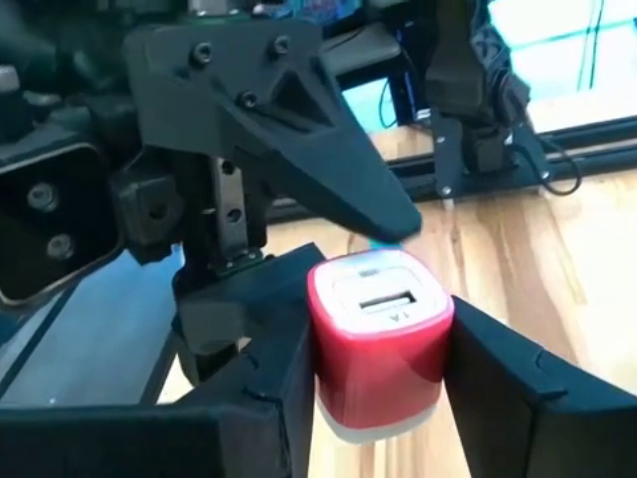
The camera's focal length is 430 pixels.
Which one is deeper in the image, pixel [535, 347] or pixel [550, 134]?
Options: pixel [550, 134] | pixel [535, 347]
pixel [550, 134]
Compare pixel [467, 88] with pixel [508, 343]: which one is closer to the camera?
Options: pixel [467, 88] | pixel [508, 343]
pixel [508, 343]
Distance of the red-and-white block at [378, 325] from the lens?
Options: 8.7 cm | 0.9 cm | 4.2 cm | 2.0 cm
8.7 cm
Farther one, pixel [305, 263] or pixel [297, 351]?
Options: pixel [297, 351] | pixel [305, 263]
pixel [305, 263]
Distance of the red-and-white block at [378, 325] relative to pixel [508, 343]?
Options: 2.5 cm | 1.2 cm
2.5 cm
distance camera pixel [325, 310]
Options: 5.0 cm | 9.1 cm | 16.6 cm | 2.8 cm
9.1 cm
